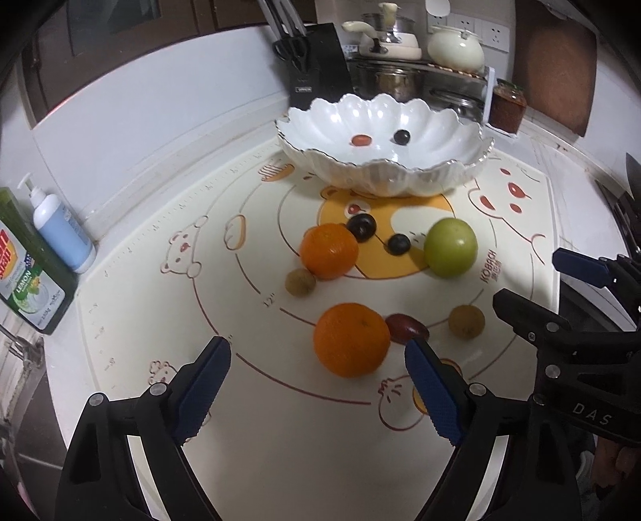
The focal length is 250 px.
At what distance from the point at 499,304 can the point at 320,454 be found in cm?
14.0

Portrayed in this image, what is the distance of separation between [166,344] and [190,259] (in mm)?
95

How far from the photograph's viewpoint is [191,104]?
13.24 inches

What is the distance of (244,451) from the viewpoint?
126 millimetres

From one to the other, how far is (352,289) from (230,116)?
1.476 feet

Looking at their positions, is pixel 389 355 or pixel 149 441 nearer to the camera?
pixel 149 441

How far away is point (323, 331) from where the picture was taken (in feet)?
0.452

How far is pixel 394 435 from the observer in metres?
0.126

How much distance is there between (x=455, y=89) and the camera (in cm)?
52.1

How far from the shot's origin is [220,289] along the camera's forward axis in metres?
0.210

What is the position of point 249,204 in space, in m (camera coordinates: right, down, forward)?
(-0.082, -0.082, 0.283)

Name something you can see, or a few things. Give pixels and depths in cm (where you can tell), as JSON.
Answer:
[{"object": "white scalloped bowl", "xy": [381, 182], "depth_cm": 20.5}, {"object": "dish soap bottle", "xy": [24, 280]}, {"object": "red date", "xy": [406, 329], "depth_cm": 15.3}, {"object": "pump bottle", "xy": [59, 233]}]

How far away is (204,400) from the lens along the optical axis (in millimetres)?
77

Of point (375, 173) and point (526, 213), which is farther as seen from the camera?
point (526, 213)

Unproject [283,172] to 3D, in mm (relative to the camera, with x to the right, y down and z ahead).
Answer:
(-47, -138, 321)

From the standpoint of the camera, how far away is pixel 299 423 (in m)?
0.138

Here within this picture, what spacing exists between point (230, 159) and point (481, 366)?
1.461 ft

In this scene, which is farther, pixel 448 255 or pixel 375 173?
pixel 375 173
